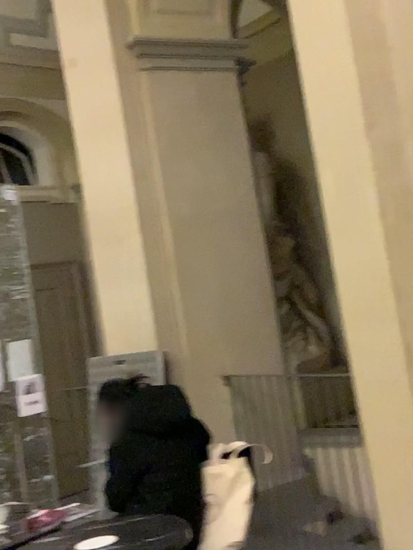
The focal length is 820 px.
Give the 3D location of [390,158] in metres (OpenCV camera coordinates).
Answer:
(0.69, -0.44, 3.04)

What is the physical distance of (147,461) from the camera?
3446mm

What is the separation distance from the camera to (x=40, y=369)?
16.6 feet

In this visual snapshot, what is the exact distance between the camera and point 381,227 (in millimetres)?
3055

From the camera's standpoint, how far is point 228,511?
3.56 metres

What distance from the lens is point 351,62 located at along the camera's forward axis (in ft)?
10.0

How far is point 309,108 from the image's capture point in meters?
3.47

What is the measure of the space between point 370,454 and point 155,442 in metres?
0.91

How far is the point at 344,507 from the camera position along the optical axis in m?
4.61

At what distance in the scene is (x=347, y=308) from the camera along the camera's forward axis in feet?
11.2

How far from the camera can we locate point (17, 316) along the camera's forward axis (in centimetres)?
500

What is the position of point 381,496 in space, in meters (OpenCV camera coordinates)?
(0.74, 0.93, 3.44)

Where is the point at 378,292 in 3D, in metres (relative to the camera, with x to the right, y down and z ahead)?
(0.67, 0.07, 3.14)
